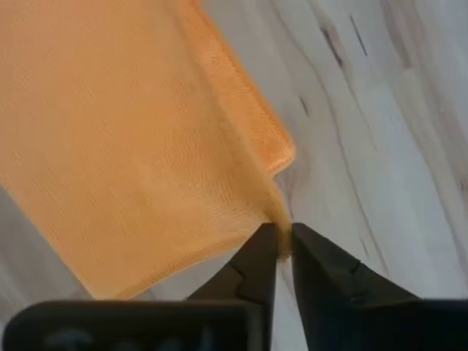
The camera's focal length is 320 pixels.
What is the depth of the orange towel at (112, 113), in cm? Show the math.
Physical span ≈ 13.6 cm
Edge pixels: (6, 187), (221, 38)
Span in the image = √((221 - 6)² + (187 - 38)²) = 262 px
Depth = focal length × physical span / span in the image = 320 × 13.6 / 262 = 16.6 cm
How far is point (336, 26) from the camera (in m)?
0.212
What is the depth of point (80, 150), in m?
0.164
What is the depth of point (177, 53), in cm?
16.6
